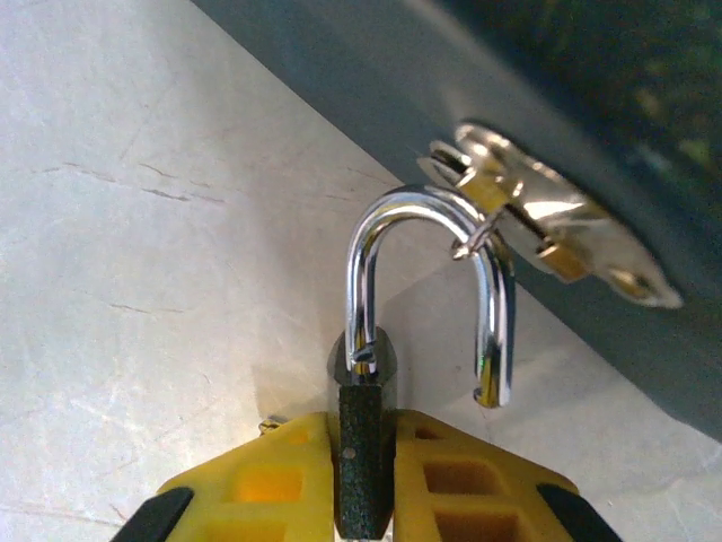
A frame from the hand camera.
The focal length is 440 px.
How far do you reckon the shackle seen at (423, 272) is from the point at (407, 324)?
~12mm
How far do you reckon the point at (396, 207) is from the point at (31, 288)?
~89mm
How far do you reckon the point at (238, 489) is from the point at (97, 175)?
~73mm
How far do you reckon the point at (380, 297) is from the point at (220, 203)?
~41mm
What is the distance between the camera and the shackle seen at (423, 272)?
~101mm
